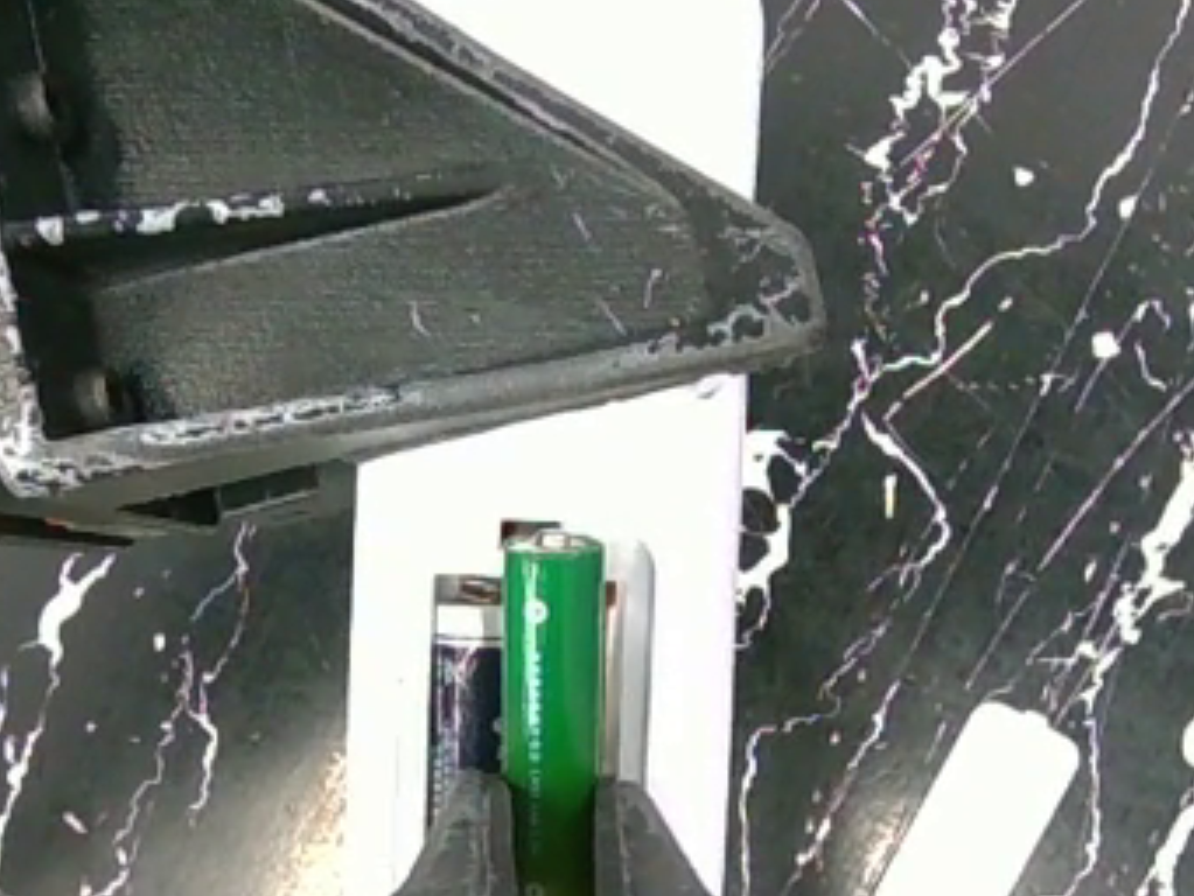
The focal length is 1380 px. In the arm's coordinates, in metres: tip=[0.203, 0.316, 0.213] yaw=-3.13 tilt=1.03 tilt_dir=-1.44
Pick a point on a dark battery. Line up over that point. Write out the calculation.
Dark battery: pixel (463, 631)
Where the gripper would land: (575, 823)
Error right in the image ≈ -0.012 m
Error up in the image ≈ 0.021 m
Image right, in the arm's axes = (cos(yaw), sin(yaw)) = (cos(-3.13), sin(-3.13)) = (-1.000, -0.012)
Image up, in the arm's axes = (-sin(yaw), cos(yaw)) = (0.012, -1.000)
Move = error right * image right + error up * image up = -0.012 * (-1.000, -0.012) + 0.021 * (0.012, -1.000) = (0.012, -0.021) m
Goal = tip + move = (0.203, 0.316) + (0.012, -0.021) = (0.215, 0.295) m
Length of the move = sqrt(0.012^2 + (-0.021)^2) = 0.024 m
Lined up before moving (within 0.02 m)? 0.024 >= 0.02, so no
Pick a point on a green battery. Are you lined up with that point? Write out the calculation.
Green battery: pixel (551, 568)
Where the gripper would land: (575, 823)
Error right in the image ≈ 0.000 m
Error up in the image ≈ 0.025 m
Image right, in the arm's axes = (cos(yaw), sin(yaw)) = (cos(-3.13), sin(-3.13)) = (-1.000, -0.012)
Image up, in the arm's axes = (-sin(yaw), cos(yaw)) = (0.012, -1.000)
Move = error right * image right + error up * image up = 0.000 * (-1.000, -0.012) + 0.025 * (0.012, -1.000) = (0.000, -0.025) m
Goal = tip + move = (0.203, 0.316) + (0.000, -0.025) = (0.203, 0.291) m
Length of the move = sqrt(0.000^2 + (-0.025)^2) = 0.025 m
Lined up (within 0.02 m)? 0.025 >= 0.02, so no
